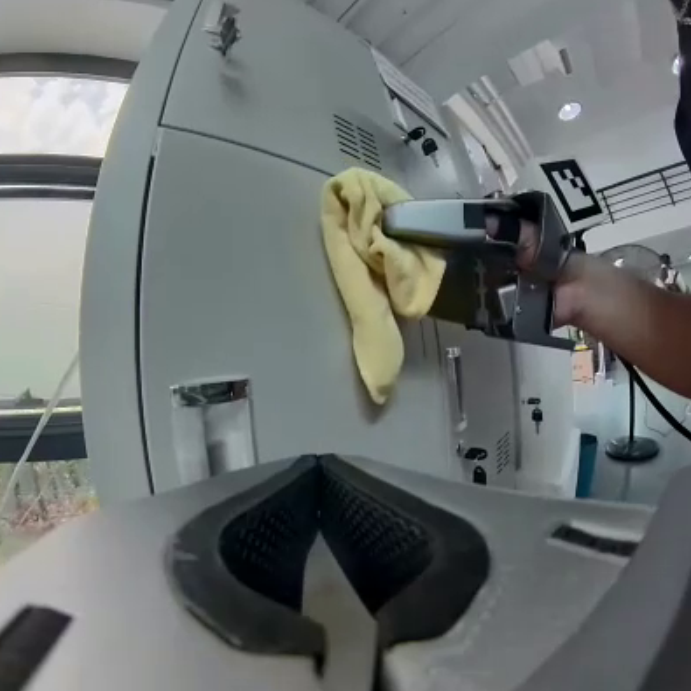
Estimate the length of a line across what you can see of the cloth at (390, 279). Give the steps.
True size: about 8.2 cm
Edges: (340, 293), (443, 265)
Size in the image = sqrt((443 - 340)^2 + (293 - 265)^2) = 107 px
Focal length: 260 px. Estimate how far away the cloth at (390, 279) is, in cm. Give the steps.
Depth = focal length * true size / size in the image = 260 * 8.2 / 107 = 19.9 cm
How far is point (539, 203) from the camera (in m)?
0.15
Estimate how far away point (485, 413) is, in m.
0.35
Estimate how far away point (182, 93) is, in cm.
16.2
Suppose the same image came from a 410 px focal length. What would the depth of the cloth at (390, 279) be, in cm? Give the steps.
Depth = focal length * true size / size in the image = 410 * 8.2 / 107 = 31.4 cm
